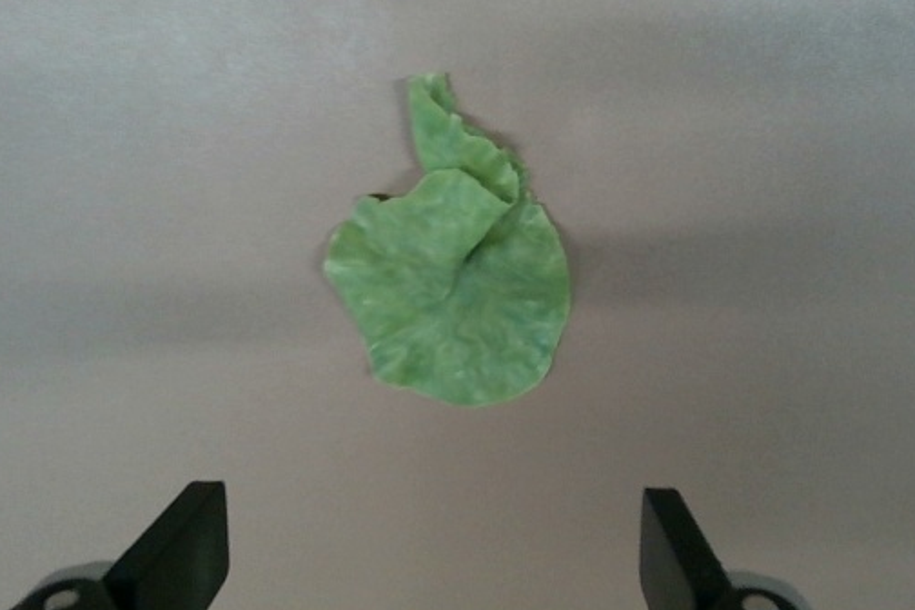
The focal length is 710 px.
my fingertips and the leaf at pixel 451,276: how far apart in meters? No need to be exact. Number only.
0.16
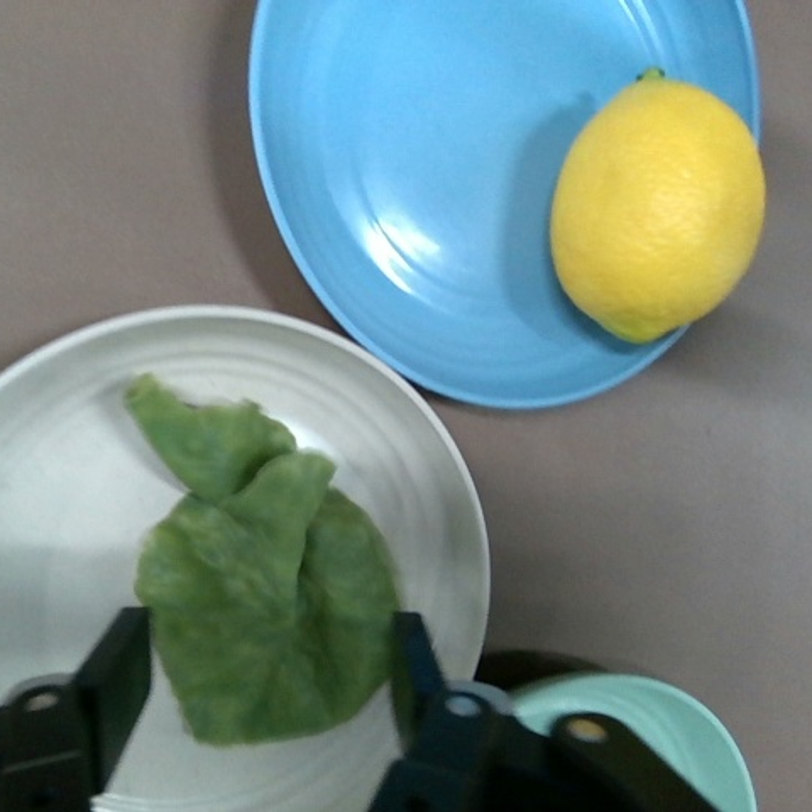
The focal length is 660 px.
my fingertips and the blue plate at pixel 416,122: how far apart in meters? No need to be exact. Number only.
0.18
